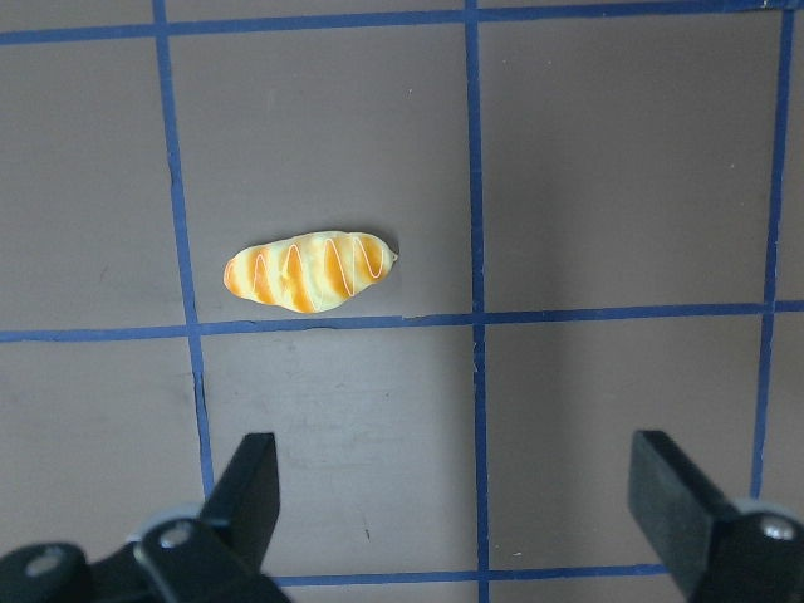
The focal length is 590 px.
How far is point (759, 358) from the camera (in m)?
0.497
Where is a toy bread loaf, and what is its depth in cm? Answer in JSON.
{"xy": [312, 270], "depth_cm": 44.8}
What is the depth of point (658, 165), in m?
0.469
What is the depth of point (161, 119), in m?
0.466
